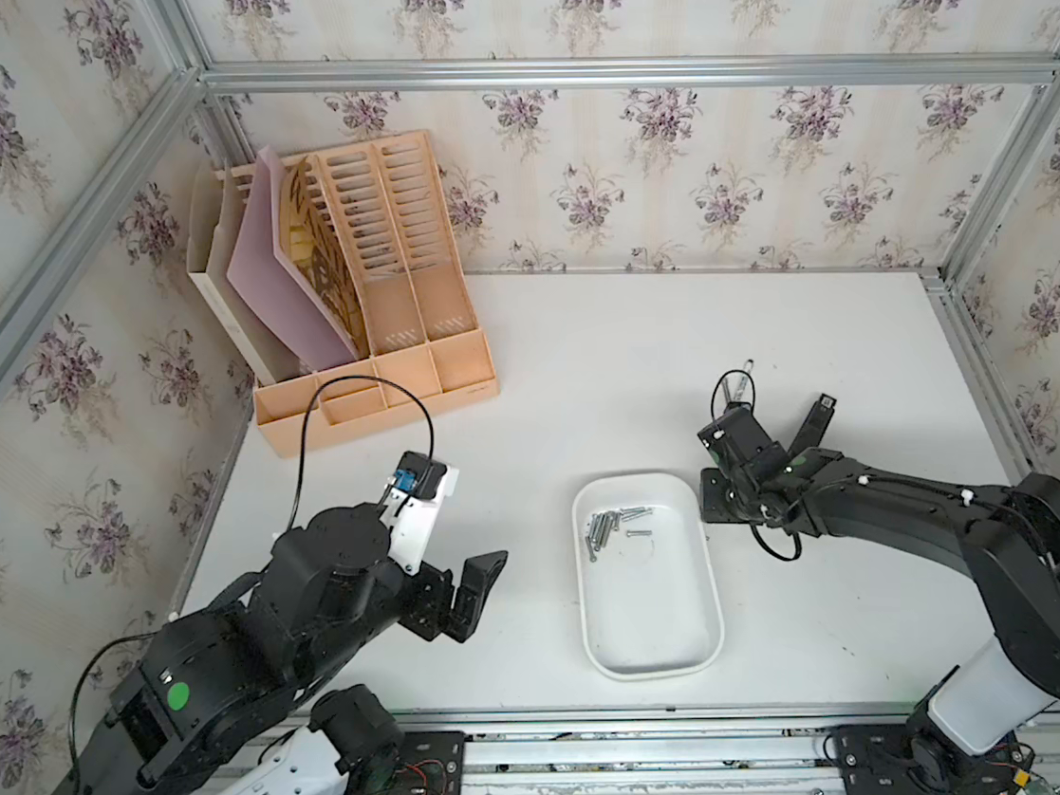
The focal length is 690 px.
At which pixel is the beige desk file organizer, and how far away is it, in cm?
(374, 222), 111.2 cm
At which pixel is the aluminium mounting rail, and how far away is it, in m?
(587, 769), 0.758 m
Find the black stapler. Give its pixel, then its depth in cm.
(823, 410), 101.2 cm
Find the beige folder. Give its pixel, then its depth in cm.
(218, 198), 88.6 cm
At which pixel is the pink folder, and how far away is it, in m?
(252, 262), 0.839 m
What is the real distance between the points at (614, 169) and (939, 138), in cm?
51.0
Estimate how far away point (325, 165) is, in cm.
102.0
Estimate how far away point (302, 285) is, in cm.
87.9
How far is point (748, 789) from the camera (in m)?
0.739
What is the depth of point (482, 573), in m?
0.565
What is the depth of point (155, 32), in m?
0.883
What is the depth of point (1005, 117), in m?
1.048
